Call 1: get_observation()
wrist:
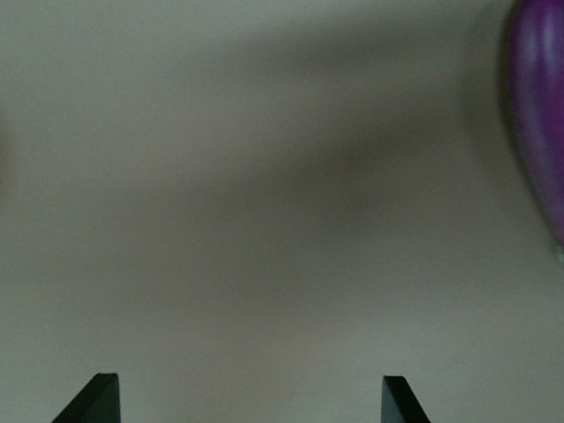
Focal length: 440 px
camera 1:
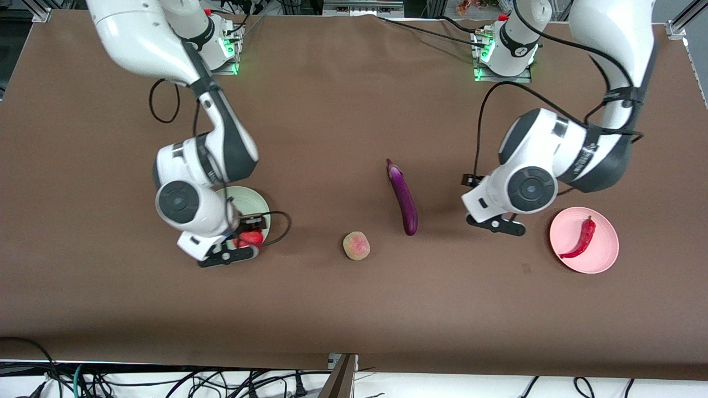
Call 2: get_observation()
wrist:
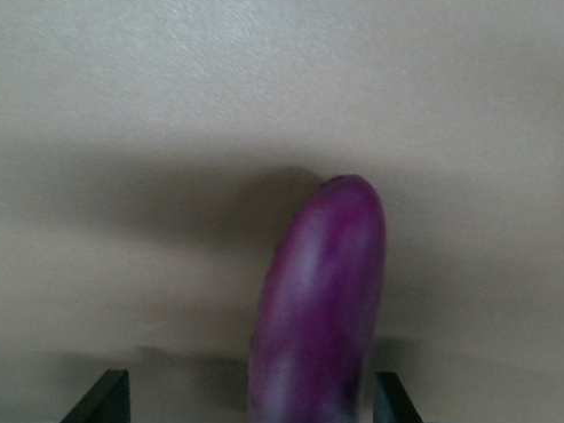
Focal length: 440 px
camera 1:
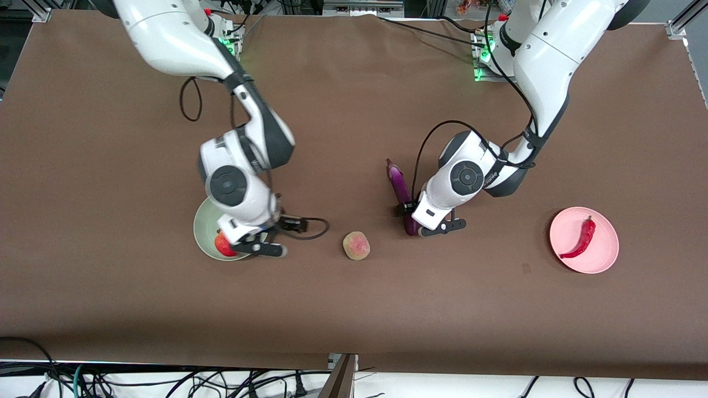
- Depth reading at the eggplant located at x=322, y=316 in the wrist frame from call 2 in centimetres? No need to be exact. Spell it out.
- twelve centimetres
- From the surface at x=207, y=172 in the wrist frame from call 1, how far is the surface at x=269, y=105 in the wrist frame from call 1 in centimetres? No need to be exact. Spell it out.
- seven centimetres
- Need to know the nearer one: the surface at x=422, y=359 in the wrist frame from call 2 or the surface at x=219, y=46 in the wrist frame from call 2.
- the surface at x=219, y=46 in the wrist frame from call 2
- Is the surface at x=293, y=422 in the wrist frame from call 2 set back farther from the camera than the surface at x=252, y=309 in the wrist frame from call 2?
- no
